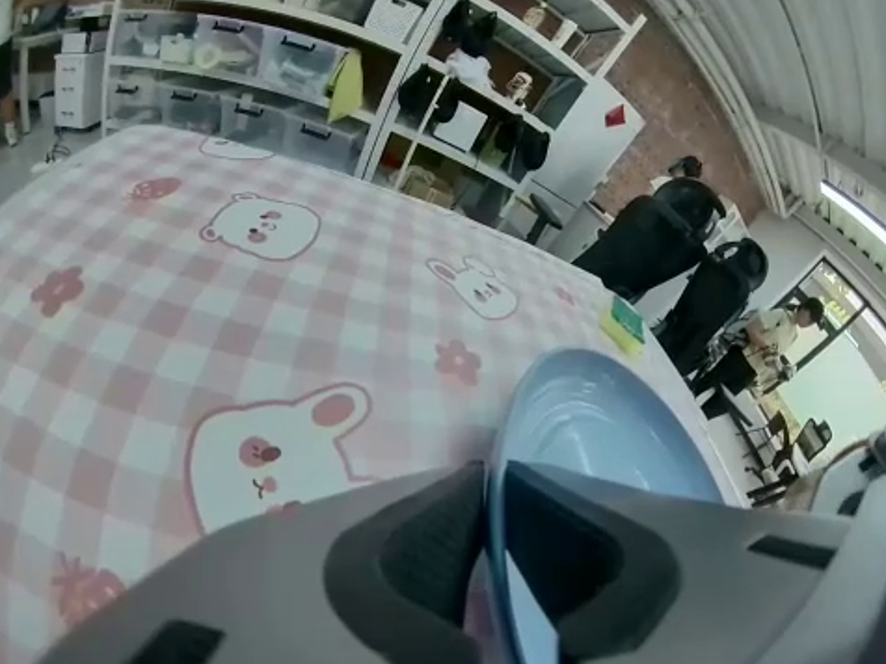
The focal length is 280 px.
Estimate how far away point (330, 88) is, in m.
1.120
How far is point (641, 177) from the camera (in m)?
2.501
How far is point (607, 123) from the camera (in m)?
1.551
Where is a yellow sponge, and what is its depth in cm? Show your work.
Position in the image: (620, 320)
Edge pixels: (604, 306), (643, 345)
Size in pixels = √((643 − 604)² + (345 − 306)²) = 55 px
True size ≈ 7.0 cm
Distance from the camera = focal length × true size / size in pixels = 280 × 7.0 / 55 = 35.6 cm
